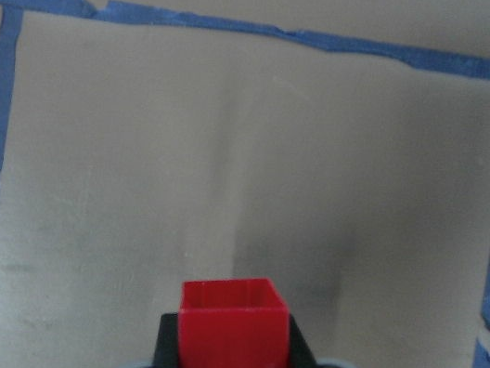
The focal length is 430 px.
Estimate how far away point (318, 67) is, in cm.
19.6
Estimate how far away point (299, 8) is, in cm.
19.5
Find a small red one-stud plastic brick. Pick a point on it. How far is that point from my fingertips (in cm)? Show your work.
Where the fingertips would meet: pixel (227, 342), depth: about 16.0 cm
Small red one-stud plastic brick: pixel (233, 321), depth: about 12.4 cm
Ahead = object depth - fingertip depth = 12.4 - 16.0 = -3.6 cm
Right of the fingertips: about -0.1 cm
Down from the fingertips: about -2.0 cm
Distance = sqrt(ahead^2 + right^2 + down^2) = sqrt((-3.6)^2 + (-0.1)^2 + (-2.0)^2) = 4.1 cm
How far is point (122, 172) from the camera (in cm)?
19.6
